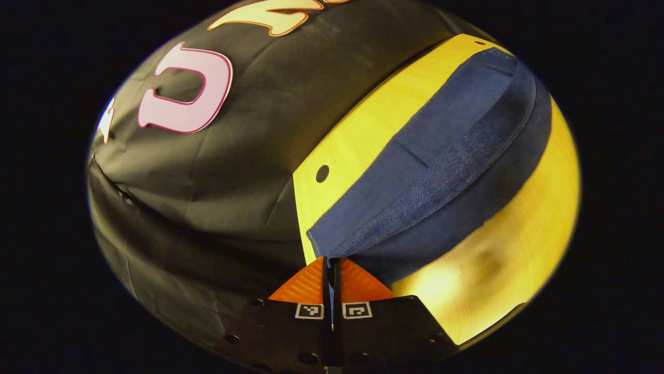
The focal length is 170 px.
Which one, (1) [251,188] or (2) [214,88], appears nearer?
(2) [214,88]

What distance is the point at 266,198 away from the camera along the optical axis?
22.29 inches

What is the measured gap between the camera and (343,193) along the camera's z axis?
323 millimetres

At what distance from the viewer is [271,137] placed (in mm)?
399

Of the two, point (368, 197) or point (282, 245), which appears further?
point (282, 245)

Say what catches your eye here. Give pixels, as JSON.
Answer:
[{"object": "jeans", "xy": [441, 171]}]

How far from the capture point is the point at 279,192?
22.14 inches

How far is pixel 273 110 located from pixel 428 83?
0.372 metres

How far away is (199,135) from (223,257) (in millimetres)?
563

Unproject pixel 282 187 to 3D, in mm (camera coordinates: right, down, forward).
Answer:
(-168, -11, 548)

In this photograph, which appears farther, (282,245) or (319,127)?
(282,245)

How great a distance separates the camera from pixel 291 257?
2.555 feet

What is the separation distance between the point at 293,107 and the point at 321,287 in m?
0.407

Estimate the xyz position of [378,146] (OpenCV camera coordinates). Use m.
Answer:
(0.090, -0.096, 0.300)

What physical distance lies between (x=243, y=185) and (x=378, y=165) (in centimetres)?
43.3

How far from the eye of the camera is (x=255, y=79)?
26.4 cm

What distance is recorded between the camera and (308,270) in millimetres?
110

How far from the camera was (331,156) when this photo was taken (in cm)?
40.1
